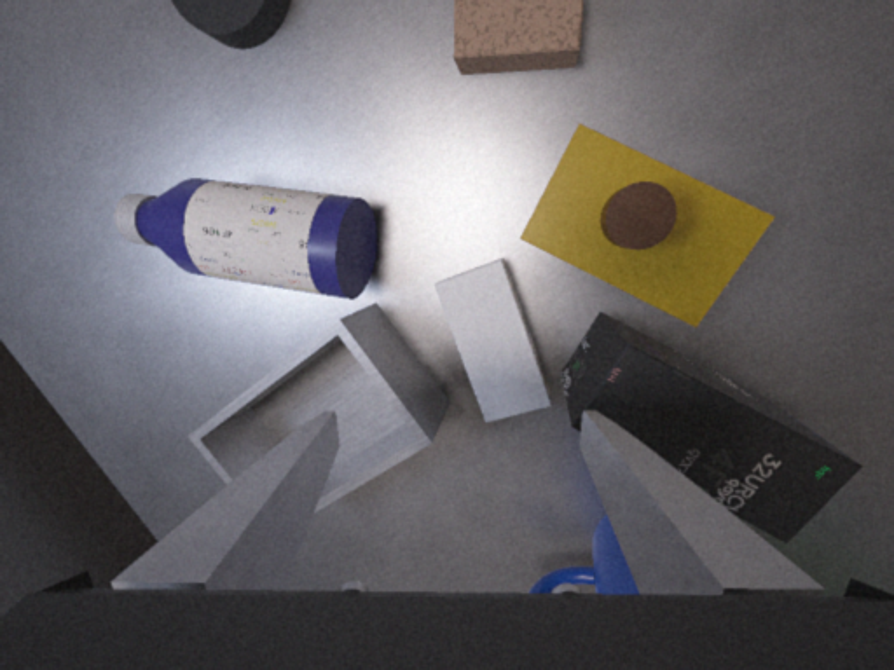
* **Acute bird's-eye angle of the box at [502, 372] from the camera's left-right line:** 69 deg
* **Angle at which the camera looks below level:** 72 deg
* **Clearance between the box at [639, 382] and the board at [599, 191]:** 16 millimetres
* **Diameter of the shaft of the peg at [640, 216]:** 31 millimetres
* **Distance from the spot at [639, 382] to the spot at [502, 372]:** 81 millimetres
